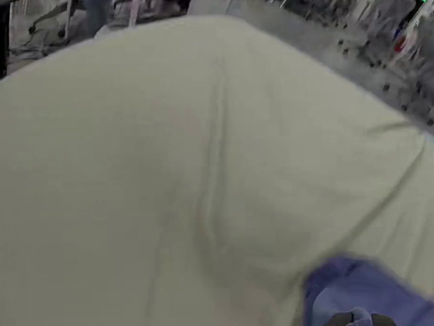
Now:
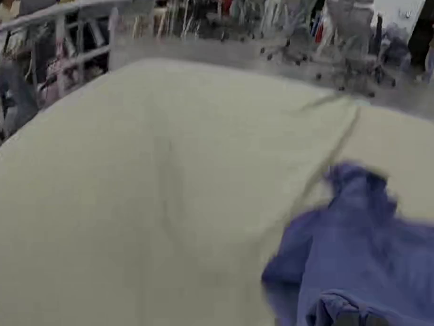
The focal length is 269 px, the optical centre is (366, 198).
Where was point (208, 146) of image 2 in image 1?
[266, 141]
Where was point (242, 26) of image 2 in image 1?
[328, 11]
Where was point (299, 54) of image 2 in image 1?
[374, 58]
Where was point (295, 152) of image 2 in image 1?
[352, 178]
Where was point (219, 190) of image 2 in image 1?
[265, 199]
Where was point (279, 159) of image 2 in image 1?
[335, 182]
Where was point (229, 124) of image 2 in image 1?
[293, 122]
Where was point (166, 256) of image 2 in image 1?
[189, 259]
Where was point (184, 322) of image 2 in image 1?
out of view
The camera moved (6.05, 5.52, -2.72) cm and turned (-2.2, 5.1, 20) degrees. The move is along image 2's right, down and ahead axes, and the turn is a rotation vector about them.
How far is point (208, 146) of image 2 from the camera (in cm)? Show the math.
Match in image 1: (266, 141)
Lens distortion: too large to triangulate
Estimated depth: about 45.4 cm
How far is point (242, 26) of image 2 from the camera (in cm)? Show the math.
Match in image 1: (328, 11)
Lens distortion: too large to triangulate
Estimated depth: about 352.2 cm
